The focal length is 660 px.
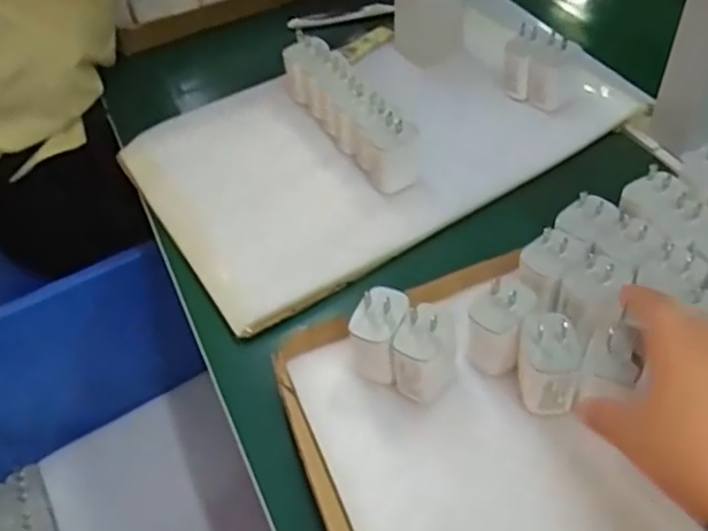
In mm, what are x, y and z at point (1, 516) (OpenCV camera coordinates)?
(-395, 281, 742)

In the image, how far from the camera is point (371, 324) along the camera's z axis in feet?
1.31

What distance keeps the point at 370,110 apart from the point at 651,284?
0.837 ft

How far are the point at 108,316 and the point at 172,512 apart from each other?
0.715 feet

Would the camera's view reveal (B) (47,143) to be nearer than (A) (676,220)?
No

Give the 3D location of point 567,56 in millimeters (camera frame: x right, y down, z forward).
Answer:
(183, -179, 567)

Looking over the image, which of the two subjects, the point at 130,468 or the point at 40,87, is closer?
the point at 40,87

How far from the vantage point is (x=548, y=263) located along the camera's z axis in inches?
16.36

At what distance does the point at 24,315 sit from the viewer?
63.1 cm

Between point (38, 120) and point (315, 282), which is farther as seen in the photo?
point (38, 120)

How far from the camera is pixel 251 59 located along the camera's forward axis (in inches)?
30.00

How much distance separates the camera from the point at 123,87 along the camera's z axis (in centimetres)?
70.6

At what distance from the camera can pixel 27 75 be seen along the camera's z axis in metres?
0.66

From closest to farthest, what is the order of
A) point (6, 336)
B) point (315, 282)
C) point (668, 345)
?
point (668, 345), point (315, 282), point (6, 336)

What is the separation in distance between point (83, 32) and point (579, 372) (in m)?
0.55

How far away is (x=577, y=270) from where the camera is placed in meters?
0.41

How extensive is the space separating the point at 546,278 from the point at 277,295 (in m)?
0.19

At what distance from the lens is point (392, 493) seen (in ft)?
1.24

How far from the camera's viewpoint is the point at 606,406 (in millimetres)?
327

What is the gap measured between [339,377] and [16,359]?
0.39m

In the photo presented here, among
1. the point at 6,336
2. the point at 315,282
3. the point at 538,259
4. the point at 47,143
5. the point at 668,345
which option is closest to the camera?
the point at 668,345

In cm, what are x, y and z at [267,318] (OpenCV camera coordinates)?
(-6.2, 3.8, 47.2)

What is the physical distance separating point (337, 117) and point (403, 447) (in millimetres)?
296
